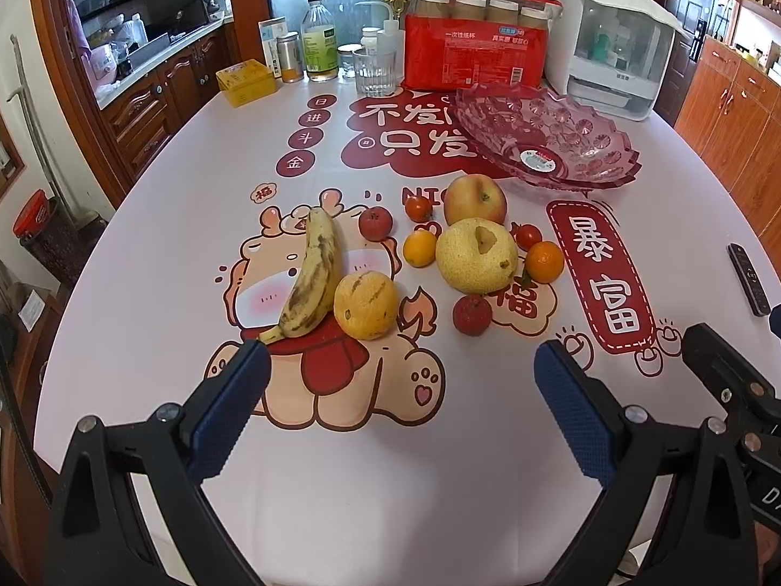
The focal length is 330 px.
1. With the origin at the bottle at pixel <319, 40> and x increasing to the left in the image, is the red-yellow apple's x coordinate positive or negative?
negative
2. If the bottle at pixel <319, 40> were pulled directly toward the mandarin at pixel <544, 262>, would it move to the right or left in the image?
right
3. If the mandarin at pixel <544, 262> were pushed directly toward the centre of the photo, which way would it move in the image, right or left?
left
